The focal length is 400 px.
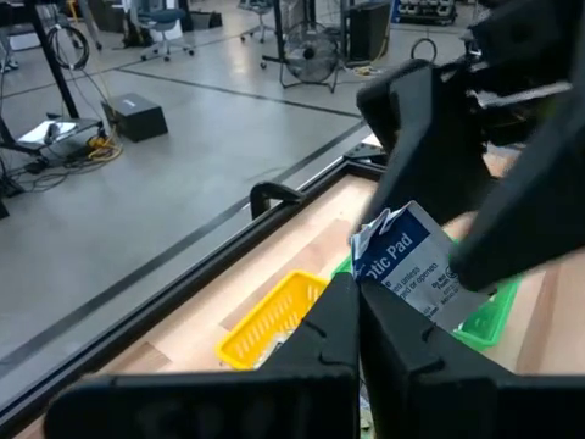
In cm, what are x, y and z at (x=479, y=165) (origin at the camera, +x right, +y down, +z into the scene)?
(7.6, -2.2, 15.4)

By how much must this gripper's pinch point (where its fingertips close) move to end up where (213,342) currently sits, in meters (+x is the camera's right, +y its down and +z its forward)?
(-0.095, 0.100, 0.284)

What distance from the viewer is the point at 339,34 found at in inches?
151.34

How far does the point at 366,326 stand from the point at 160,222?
2213 millimetres

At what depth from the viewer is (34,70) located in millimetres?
4545

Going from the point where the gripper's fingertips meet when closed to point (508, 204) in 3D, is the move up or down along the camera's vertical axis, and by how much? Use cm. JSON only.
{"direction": "up", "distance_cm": 2.3}

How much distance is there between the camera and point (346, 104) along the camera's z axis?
3.48m

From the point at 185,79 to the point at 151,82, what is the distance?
349 mm

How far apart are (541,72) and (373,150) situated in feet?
1.79

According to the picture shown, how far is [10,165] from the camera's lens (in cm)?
274.1

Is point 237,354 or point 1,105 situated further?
point 1,105

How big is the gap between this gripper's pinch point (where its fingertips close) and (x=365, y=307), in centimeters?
2.2

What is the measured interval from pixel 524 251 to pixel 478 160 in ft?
0.26

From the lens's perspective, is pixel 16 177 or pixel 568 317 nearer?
pixel 568 317

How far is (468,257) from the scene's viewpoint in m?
0.09

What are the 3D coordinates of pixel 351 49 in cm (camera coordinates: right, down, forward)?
(59.2, -168.8, 388.6)

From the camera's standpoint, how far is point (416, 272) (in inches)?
4.21

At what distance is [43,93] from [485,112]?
447.2 centimetres

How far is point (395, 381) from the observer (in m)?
0.07

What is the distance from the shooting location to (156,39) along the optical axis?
4.88 m

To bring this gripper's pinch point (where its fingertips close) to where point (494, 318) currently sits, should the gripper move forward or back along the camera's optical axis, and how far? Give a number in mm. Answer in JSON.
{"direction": "forward", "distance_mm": 232}

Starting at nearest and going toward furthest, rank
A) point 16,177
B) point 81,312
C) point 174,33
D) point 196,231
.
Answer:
point 81,312 → point 196,231 → point 16,177 → point 174,33

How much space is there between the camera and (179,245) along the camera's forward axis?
6.514 feet

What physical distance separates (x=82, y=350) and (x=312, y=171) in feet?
7.24

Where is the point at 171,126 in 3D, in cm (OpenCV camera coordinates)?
(-98.5, -76.3, 332.4)

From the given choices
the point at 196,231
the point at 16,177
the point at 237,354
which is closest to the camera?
the point at 237,354
